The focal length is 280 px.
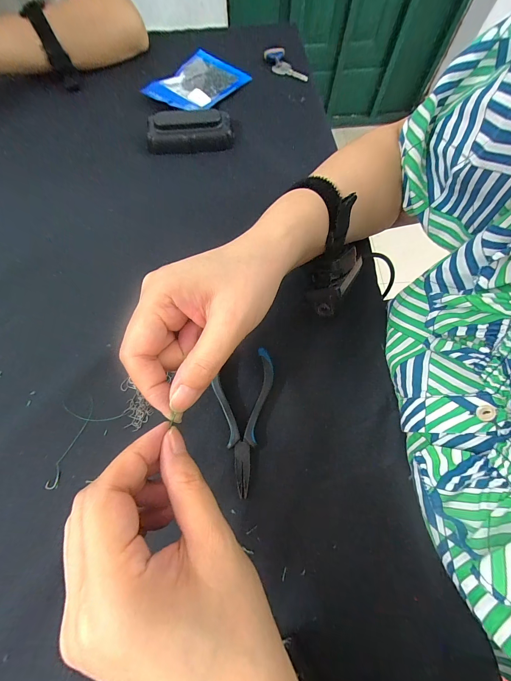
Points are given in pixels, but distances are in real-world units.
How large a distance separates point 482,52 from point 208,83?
35.3 centimetres

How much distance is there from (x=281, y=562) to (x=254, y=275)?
8.33 inches

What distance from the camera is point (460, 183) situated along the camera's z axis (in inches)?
8.49

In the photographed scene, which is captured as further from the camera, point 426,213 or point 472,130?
point 426,213

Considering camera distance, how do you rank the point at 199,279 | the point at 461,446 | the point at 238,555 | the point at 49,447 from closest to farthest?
1. the point at 238,555
2. the point at 199,279
3. the point at 461,446
4. the point at 49,447

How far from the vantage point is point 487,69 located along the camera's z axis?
219 mm

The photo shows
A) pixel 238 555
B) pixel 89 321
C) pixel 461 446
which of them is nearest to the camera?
pixel 238 555

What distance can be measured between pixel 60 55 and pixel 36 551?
0.598 m

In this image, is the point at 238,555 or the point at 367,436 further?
the point at 367,436

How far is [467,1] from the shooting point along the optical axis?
1134mm

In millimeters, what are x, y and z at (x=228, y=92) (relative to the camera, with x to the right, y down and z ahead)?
(-40, -356, 417)

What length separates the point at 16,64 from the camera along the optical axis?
15.13 inches

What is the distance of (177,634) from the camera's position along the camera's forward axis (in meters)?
0.097

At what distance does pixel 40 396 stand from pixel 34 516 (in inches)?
3.83

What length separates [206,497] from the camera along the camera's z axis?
0.136 m

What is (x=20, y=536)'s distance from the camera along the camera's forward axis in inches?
8.27

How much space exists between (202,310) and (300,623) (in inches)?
8.98

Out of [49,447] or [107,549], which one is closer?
[107,549]

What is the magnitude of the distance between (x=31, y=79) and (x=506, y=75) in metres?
0.551

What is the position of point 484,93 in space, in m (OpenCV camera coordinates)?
(0.157, -0.171, 0.206)

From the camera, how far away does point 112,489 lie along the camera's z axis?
120 mm

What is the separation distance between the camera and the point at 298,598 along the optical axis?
0.662 ft

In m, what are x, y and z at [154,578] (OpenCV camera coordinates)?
(-0.038, 0.089, 0.103)
